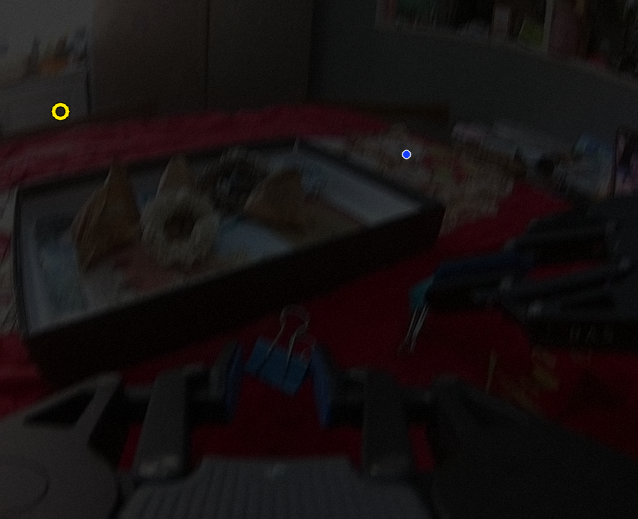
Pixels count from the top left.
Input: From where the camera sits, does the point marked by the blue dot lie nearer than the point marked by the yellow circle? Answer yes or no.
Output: Yes
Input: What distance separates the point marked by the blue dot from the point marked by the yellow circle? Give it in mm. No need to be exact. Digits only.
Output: 1567
